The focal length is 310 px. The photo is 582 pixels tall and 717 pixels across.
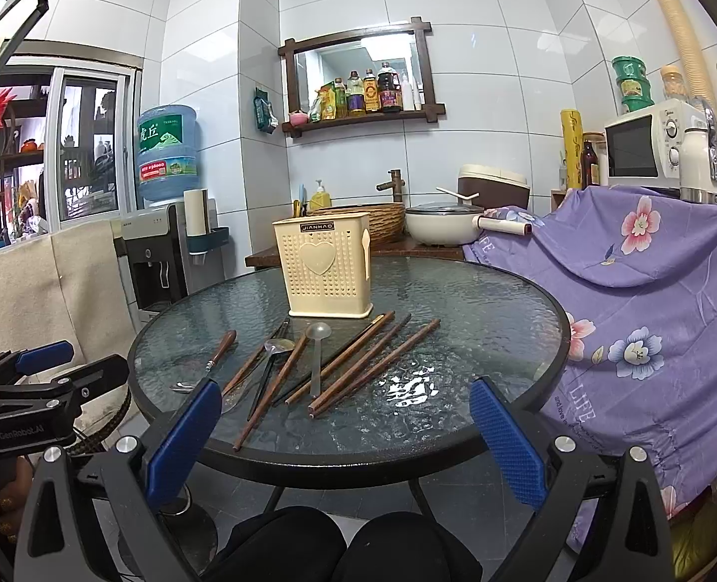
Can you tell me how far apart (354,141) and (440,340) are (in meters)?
1.232

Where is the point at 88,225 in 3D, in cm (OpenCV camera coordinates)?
(-104.3, -25.5, 82.6)

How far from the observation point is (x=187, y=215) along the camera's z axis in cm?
95.0

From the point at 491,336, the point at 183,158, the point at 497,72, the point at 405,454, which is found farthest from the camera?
the point at 497,72

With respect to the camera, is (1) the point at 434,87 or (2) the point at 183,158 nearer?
(2) the point at 183,158

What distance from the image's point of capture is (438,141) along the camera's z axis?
1253 millimetres

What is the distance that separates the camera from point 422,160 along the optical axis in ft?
4.263

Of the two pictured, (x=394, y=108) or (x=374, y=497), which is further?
(x=394, y=108)

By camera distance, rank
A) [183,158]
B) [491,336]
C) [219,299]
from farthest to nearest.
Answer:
1. [183,158]
2. [219,299]
3. [491,336]

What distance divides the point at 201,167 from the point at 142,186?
280mm

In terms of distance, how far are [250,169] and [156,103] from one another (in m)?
0.698

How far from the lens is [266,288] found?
0.684m

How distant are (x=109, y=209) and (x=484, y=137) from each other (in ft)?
5.567

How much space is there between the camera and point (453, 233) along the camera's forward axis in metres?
0.943

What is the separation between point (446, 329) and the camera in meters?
0.414

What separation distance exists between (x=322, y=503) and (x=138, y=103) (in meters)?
1.813

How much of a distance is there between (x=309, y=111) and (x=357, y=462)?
57.39 inches

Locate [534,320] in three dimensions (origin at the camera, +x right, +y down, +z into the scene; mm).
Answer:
(268, 45, 409)

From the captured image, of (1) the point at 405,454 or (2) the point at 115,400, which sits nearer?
(1) the point at 405,454

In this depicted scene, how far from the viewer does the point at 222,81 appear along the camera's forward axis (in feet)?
3.208

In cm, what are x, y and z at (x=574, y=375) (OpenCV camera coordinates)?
(50.4, 19.4, 56.3)

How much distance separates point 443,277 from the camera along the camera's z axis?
669mm

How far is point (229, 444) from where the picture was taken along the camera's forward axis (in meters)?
0.219
